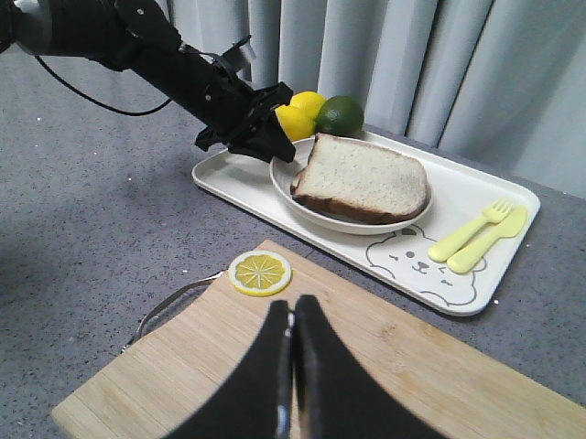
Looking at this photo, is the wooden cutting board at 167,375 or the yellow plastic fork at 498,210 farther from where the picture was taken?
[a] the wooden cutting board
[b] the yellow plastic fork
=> b
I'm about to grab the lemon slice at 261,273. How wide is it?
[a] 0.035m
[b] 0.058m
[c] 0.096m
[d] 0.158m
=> b
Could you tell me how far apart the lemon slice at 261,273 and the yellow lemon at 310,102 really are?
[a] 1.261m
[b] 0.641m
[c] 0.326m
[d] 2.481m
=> c
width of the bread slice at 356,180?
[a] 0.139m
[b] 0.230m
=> a
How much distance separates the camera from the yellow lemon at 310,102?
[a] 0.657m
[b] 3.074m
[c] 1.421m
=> a
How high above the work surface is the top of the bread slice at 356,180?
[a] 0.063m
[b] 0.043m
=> a
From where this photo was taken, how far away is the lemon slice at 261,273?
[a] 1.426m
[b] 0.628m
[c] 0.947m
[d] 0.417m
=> d
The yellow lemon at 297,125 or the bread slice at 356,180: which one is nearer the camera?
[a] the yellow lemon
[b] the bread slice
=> b
